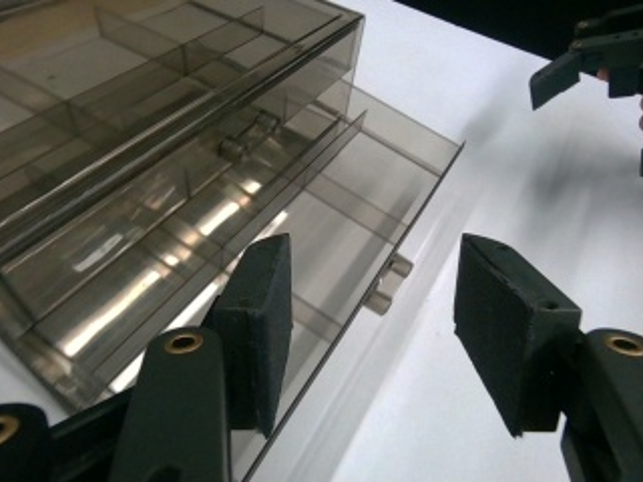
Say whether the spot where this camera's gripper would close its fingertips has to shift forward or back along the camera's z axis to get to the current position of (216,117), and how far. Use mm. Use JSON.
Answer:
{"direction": "forward", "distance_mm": 63}

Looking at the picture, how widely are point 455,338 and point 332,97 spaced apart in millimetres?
162

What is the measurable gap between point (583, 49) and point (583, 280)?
159mm

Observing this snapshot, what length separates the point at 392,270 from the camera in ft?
0.703

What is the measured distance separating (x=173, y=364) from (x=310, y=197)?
24.7 centimetres

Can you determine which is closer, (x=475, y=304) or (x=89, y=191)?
(x=475, y=304)

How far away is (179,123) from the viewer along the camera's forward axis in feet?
0.541

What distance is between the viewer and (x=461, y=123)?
1.272 ft

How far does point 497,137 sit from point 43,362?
0.366m

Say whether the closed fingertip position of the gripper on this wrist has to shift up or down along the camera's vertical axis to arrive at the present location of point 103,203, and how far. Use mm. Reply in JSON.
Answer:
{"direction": "up", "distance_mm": 20}

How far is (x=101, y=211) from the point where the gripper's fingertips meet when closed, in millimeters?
94

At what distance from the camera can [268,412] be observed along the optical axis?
76 millimetres

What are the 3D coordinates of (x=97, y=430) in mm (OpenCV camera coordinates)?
(-31, 26, 62)

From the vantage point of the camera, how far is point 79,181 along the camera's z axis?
0.459ft

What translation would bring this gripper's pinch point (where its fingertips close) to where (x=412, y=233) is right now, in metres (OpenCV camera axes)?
(0.049, -0.012, 0.182)

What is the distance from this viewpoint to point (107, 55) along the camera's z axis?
251 mm

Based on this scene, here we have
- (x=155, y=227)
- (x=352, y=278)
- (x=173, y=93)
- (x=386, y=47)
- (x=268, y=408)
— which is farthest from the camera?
(x=386, y=47)

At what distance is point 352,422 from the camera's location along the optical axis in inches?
8.32

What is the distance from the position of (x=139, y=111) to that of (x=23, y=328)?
123 mm

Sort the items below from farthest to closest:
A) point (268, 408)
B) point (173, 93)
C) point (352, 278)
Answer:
point (352, 278)
point (173, 93)
point (268, 408)

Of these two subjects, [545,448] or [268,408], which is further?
[545,448]

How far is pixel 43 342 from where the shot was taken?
0.494ft

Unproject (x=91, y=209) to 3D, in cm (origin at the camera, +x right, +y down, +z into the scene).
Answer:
(-7.4, -1.0, 14.2)

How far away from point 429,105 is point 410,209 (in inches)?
5.55

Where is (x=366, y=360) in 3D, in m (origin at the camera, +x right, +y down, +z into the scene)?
(0.024, 0.064, 0.233)

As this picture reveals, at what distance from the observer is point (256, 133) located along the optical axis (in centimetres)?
19.7

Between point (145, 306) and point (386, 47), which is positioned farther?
point (386, 47)
